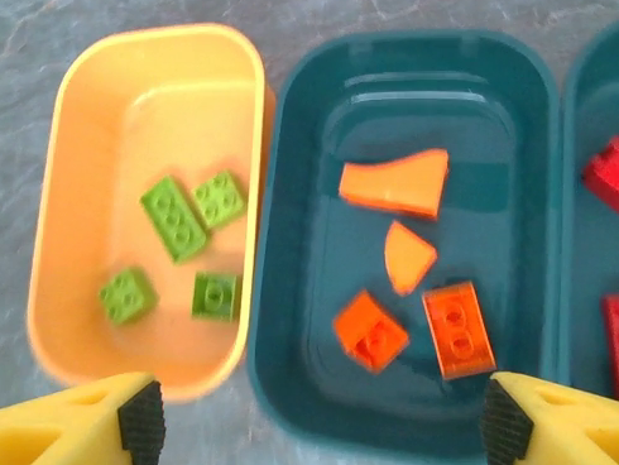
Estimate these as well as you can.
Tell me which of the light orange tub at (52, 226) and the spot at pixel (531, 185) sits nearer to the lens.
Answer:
Pretty sure it's the spot at pixel (531, 185).
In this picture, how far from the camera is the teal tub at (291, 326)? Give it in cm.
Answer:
The depth is 33.5 cm.
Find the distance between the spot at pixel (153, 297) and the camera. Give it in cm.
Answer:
The camera is 38.0 cm from the spot at pixel (153, 297).
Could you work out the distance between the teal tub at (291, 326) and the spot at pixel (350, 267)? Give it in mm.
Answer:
Best guess: 57 mm.
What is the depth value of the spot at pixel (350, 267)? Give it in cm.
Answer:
Close to 34.6 cm.
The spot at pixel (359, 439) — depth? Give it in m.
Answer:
Maybe 0.279 m.
